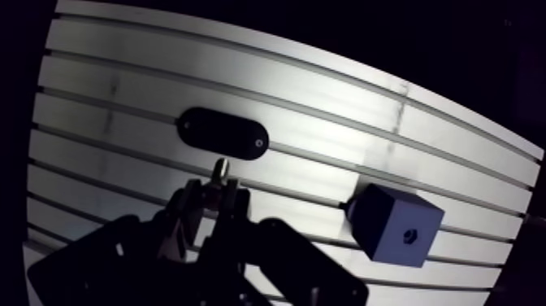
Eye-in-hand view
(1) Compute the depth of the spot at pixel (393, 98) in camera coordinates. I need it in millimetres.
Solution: 364 millimetres
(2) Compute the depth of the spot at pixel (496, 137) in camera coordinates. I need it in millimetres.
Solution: 382 millimetres
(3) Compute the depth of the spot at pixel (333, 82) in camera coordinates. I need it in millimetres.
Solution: 348 millimetres
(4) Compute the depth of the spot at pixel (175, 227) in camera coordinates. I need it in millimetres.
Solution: 124 millimetres
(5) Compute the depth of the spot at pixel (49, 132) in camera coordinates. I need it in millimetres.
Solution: 337 millimetres
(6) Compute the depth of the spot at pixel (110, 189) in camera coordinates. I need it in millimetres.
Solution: 355 millimetres
